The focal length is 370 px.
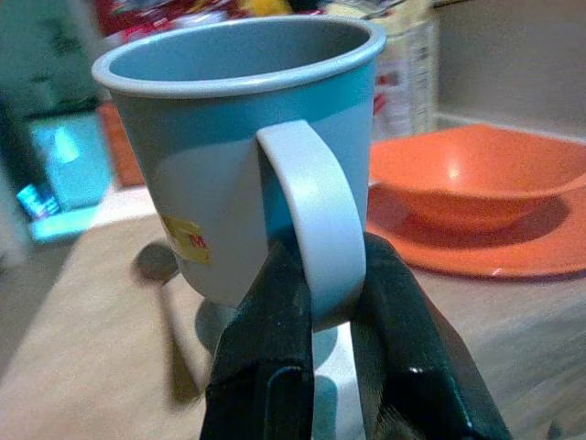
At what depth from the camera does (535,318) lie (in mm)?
231

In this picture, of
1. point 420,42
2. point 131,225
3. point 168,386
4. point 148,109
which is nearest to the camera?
point 148,109

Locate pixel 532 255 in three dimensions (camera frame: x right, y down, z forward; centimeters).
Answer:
(16.8, 2.7, 26.4)

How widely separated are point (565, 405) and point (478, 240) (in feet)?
0.492

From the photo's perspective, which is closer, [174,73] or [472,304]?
[174,73]

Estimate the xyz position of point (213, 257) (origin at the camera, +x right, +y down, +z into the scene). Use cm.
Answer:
(-2.8, 1.3, 12.4)

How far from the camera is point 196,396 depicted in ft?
0.658

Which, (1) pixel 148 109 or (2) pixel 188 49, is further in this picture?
(2) pixel 188 49

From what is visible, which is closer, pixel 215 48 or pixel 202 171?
pixel 202 171

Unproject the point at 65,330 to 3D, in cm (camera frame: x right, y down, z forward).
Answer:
(-16.5, 7.9, 26.0)

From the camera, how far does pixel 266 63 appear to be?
15.8 cm

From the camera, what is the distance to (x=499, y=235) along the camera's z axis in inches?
11.88

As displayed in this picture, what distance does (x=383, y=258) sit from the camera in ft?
0.258

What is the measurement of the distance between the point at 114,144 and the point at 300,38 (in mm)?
436

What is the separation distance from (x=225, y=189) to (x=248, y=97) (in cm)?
2.7

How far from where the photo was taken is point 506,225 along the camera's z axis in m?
0.292

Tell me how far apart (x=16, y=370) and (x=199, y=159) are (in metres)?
0.228

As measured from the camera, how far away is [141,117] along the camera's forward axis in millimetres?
98

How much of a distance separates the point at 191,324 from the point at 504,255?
0.229 metres

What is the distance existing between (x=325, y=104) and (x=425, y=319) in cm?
5.9

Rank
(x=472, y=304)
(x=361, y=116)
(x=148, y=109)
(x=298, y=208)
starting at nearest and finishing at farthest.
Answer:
1. (x=298, y=208)
2. (x=148, y=109)
3. (x=361, y=116)
4. (x=472, y=304)

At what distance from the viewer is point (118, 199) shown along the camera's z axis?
1.627 feet

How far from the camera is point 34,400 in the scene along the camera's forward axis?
20.9 centimetres
